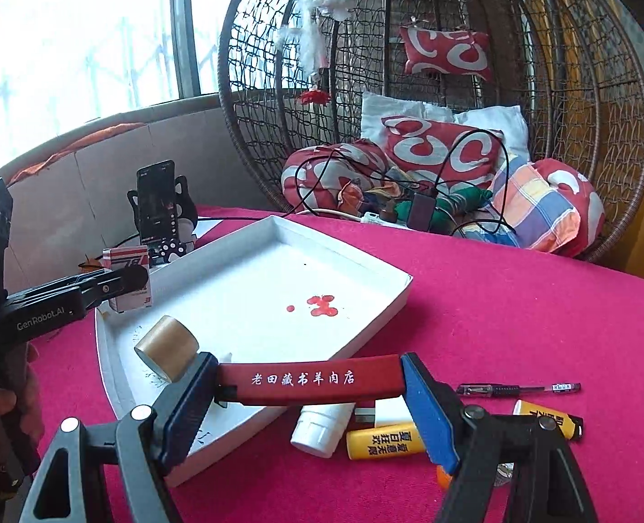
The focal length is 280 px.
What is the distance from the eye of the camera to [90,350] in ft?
0.83

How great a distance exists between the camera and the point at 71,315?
0.10 metres

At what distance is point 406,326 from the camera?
0.909 feet

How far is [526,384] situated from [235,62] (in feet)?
2.54

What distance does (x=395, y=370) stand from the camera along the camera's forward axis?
104mm

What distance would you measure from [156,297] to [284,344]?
7.93 inches

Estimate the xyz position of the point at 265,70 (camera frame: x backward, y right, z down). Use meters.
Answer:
(-0.613, -0.142, -0.516)

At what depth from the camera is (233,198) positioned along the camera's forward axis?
32.19 inches

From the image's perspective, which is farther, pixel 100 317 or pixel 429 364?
pixel 100 317

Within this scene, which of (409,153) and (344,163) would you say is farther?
(409,153)

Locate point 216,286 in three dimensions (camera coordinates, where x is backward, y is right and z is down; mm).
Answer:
(-353, -141, 32)

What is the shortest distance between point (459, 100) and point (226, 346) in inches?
41.63

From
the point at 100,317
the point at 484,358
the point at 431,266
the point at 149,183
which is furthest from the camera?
the point at 149,183

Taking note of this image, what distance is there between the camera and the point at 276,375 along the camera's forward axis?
0.346 feet

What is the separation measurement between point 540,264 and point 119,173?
31.52 inches

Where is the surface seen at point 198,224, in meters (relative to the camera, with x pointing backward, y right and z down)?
(-0.527, -0.250, -0.079)

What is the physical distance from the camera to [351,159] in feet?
1.91

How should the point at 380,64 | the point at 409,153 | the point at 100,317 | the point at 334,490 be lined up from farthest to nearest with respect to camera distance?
the point at 380,64, the point at 409,153, the point at 100,317, the point at 334,490

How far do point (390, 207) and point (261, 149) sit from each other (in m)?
0.33

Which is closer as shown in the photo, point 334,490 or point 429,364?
point 334,490

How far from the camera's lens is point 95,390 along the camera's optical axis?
206 mm

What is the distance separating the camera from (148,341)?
21.3cm

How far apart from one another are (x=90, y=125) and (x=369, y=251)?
0.62 metres
